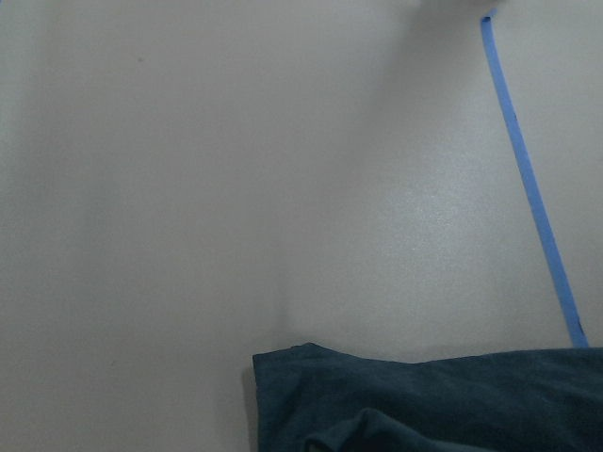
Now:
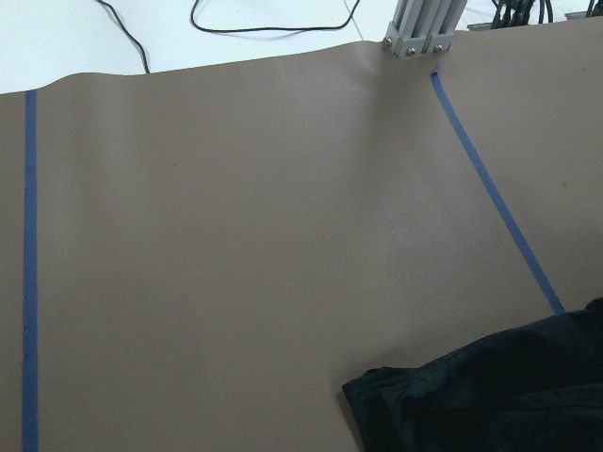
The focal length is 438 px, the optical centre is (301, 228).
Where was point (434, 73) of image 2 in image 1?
[487, 18]
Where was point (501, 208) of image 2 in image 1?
[531, 190]
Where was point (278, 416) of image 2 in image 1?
[161, 374]
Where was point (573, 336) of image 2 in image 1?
[587, 370]
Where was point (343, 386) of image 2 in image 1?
[254, 356]
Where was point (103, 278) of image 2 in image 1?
[14, 164]
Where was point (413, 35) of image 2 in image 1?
out of view
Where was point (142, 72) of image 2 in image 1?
out of view
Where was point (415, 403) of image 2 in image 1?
[341, 402]
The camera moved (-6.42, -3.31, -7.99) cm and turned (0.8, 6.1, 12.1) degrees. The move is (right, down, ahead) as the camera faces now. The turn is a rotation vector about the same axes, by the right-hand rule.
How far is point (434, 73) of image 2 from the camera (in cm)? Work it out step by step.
In image 1: (487, 18)
Lens distortion: small
Without the rotation = (487, 18) rotated by (-0.8, -6.1, -12.1) degrees = (389, 4)
Shift in y = 4 - 73 = -69 px
Pixels from centre = 4 - 228 = -224 px
Depth = (focal length · move down - pixels from centre · move ahead) / shift = (438 · (-3.31) - (-224) · (-7.99)) / (-69) = (-1449.78 - 1789.76) / (-69) = -3239.54 / (-69) = 46.9 cm
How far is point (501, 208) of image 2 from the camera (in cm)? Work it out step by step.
In image 1: (531, 190)
Lens distortion: small
Without the rotation = (531, 190) rotated by (-0.8, -6.1, -12.1) degrees = (463, 157)
Shift in y = 157 - 208 = -51 px
Pixels from centre = 157 - 228 = -71 px
Depth = (focal length · move down - pixels from centre · move ahead) / shift = (438 · (-3.31) - (-71) · (-7.99)) / (-51) = (-1449.78 - 567.29) / (-51) = -2017.07 / (-51) = 39.6 cm
